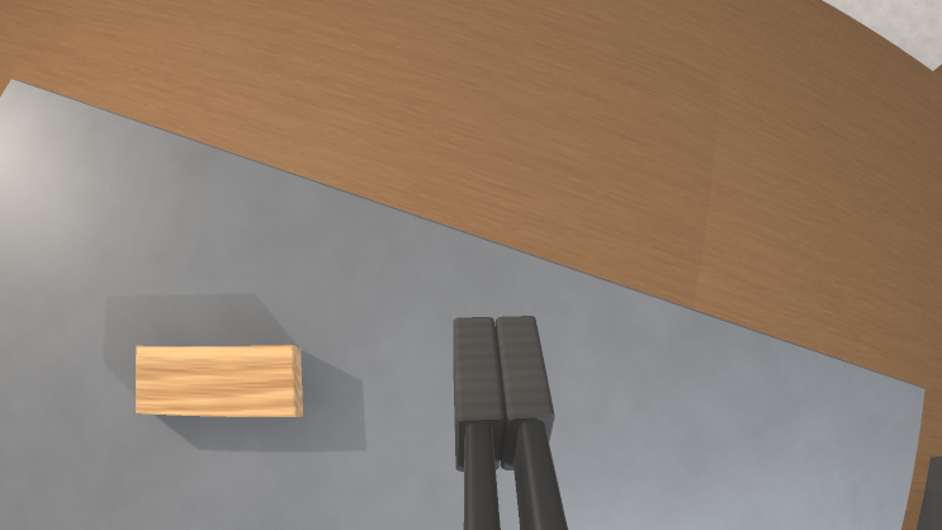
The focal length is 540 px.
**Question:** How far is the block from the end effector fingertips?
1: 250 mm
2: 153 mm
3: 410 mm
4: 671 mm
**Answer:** 1: 250 mm

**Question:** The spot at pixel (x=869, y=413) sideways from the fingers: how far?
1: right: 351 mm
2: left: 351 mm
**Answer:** 1: right: 351 mm

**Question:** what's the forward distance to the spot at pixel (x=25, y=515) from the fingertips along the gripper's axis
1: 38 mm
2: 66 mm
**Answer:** 1: 38 mm

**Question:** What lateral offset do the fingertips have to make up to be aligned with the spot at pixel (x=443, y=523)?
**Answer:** Left: 11 mm.

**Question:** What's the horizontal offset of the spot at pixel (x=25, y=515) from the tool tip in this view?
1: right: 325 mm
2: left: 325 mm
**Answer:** 2: left: 325 mm

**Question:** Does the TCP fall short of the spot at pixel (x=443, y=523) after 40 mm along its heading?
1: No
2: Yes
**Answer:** 2: Yes

